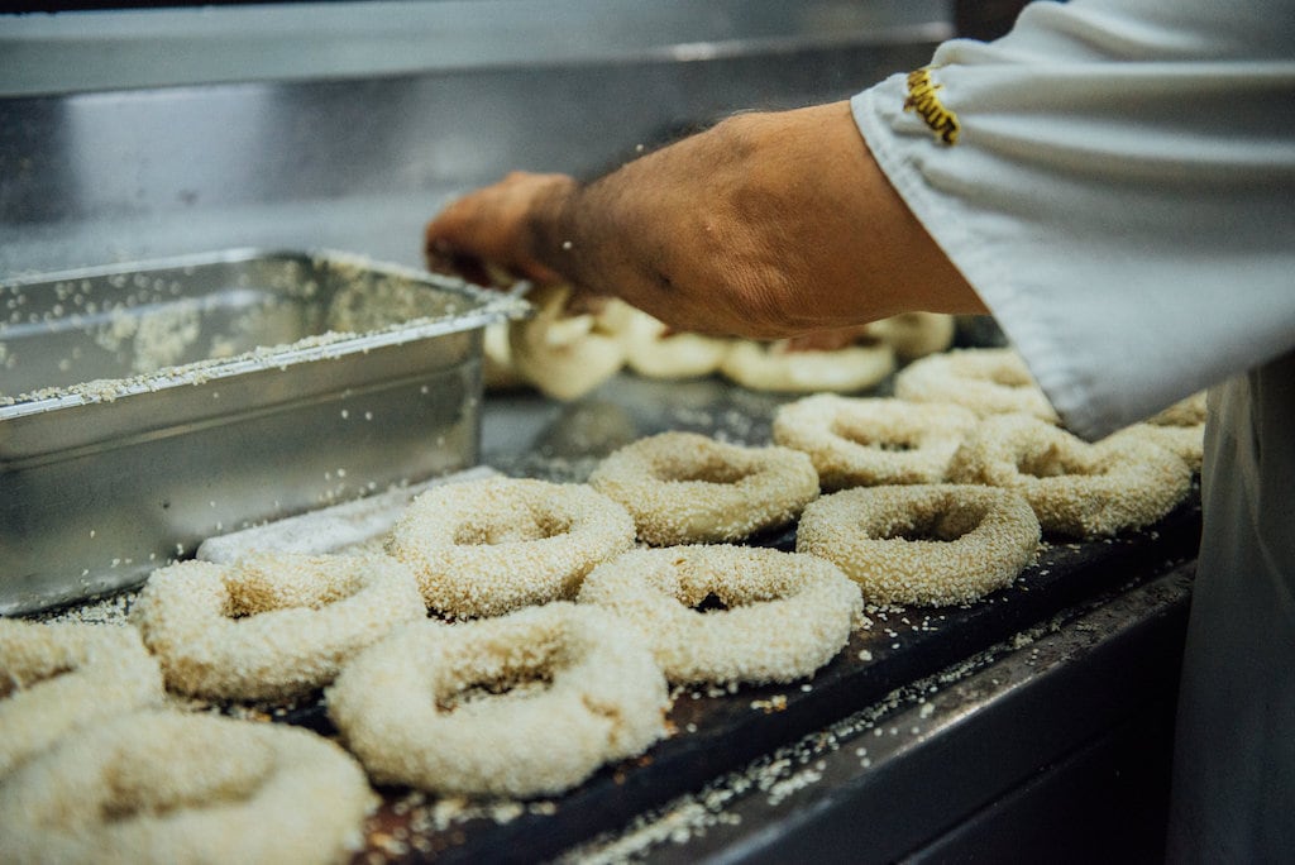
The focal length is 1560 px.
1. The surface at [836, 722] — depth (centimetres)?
55.0
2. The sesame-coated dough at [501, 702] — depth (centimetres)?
53.6
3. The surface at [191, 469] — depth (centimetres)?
63.0
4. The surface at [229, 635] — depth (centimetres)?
52.9
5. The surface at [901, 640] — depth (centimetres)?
57.4
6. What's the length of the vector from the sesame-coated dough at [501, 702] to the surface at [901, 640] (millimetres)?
150
